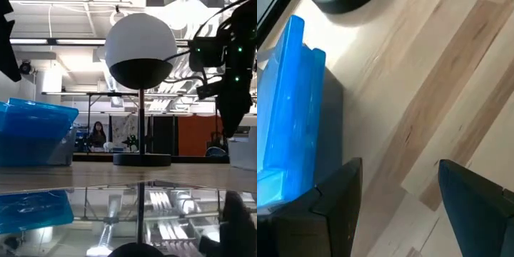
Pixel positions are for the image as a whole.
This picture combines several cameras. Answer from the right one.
1. What's the fingertip-to-target distance if the target is the blue cases at (286, 132)?
117 mm from the fingertips.
